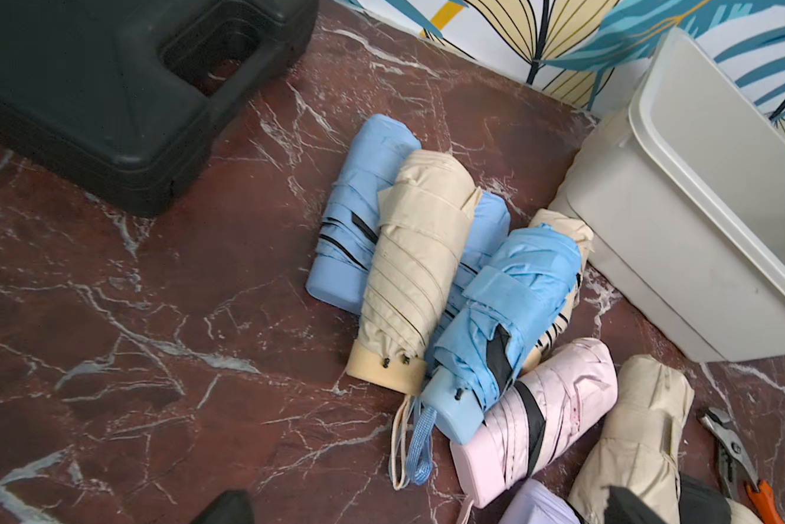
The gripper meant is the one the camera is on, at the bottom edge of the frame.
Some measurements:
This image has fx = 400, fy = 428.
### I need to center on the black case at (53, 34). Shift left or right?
Compared with the jaws, the black case at (53, 34) is off to the left.

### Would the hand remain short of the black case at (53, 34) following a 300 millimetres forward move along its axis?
Nope

